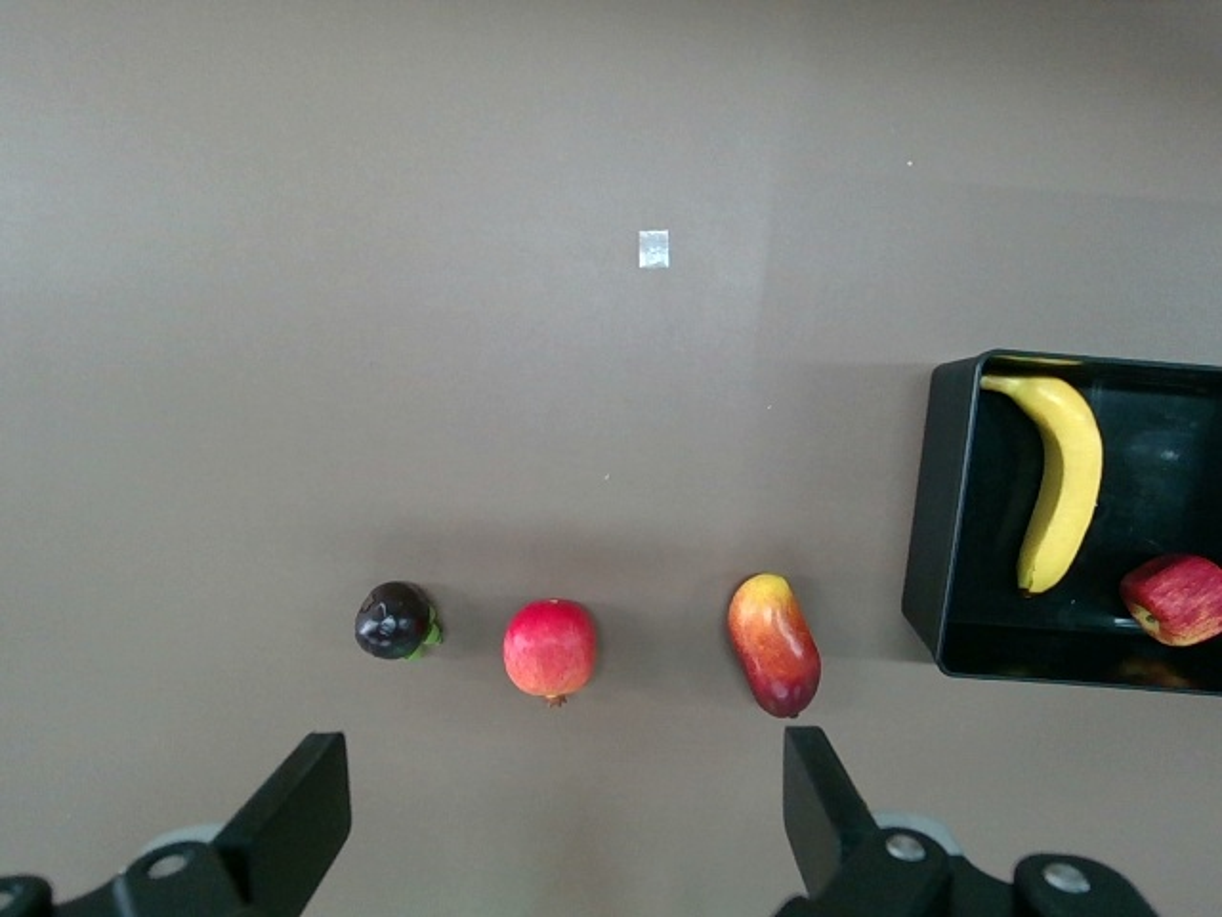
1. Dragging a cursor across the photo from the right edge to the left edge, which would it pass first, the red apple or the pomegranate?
the red apple
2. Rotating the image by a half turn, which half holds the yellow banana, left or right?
left
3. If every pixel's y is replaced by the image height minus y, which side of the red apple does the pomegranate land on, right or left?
left
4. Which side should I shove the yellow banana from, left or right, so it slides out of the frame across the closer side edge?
left
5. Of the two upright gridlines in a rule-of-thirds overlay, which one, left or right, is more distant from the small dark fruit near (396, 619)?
right
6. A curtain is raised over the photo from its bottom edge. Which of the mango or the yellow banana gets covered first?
the mango
